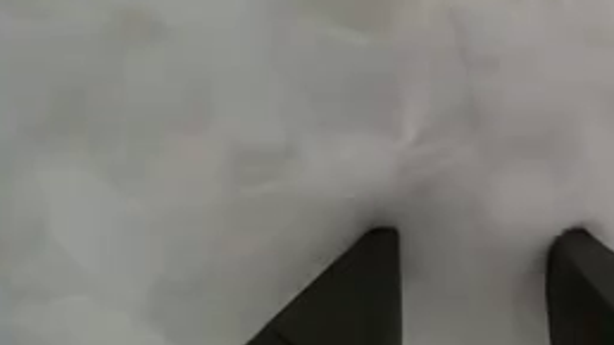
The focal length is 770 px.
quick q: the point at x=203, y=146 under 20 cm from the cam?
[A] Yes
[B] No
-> A
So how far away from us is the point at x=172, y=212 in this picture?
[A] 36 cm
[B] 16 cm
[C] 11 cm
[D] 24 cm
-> C
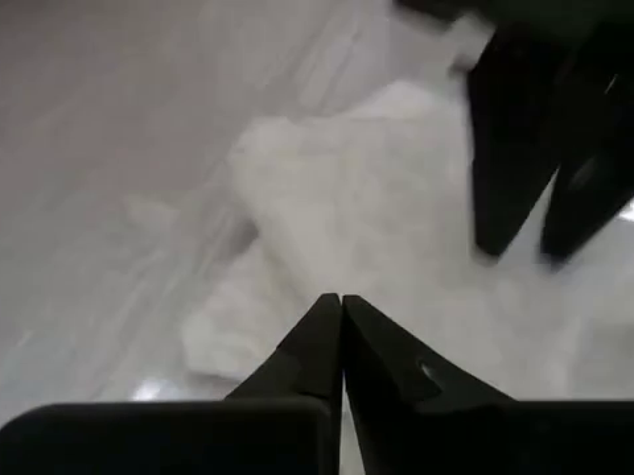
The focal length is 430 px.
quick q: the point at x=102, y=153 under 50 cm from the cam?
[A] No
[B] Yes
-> B
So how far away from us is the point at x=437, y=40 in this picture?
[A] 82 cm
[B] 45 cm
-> B
